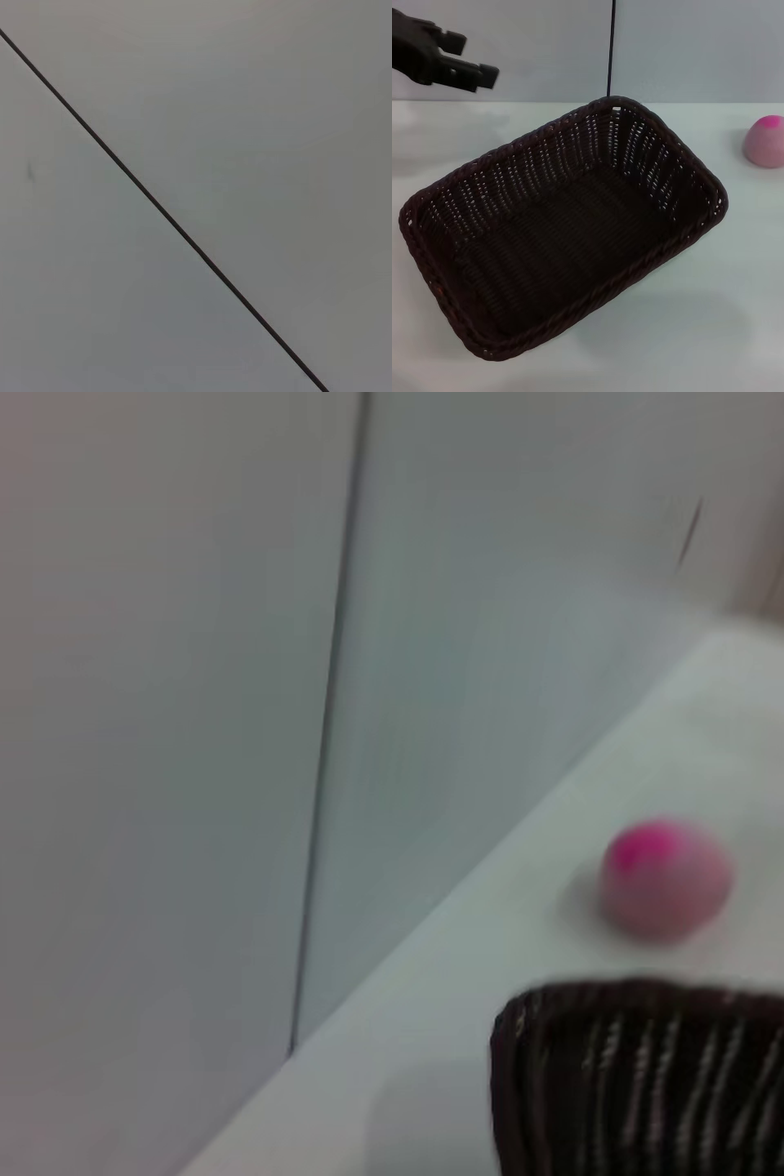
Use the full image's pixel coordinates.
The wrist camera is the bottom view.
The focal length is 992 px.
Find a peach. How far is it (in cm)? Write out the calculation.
Position in the image: (665, 876)
Edges: (636, 936), (691, 823)
Size in pixels = sqrt((691 - 636)**2 + (936 - 823)**2) = 126 px
True size ~ 6.6 cm
Distance from the camera = focal length * true size / size in pixels = 992 * 6.6 / 126 = 52.0 cm
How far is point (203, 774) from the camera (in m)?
0.29
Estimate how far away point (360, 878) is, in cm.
42.4
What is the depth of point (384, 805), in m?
0.41
